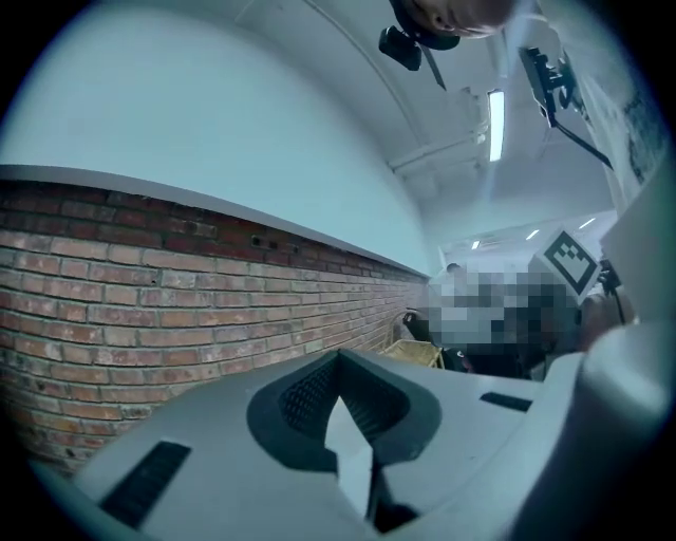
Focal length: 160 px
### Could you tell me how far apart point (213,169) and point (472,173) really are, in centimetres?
369.3

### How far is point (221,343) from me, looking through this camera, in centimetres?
43.8

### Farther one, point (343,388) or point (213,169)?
point (213,169)

